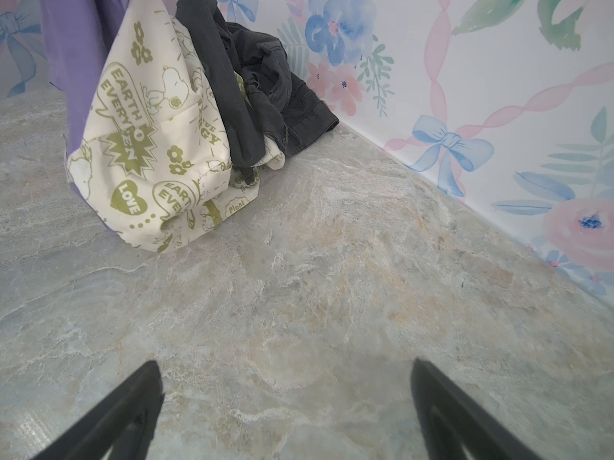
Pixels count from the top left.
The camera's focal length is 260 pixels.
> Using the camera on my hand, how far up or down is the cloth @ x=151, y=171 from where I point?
up: 0.9 centimeters
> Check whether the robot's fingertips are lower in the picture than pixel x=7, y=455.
no
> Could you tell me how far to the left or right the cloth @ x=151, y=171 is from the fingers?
left: 13.9 centimeters
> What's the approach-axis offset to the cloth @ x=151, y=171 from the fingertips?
approximately 21.0 centimeters
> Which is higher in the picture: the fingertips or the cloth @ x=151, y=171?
the cloth @ x=151, y=171
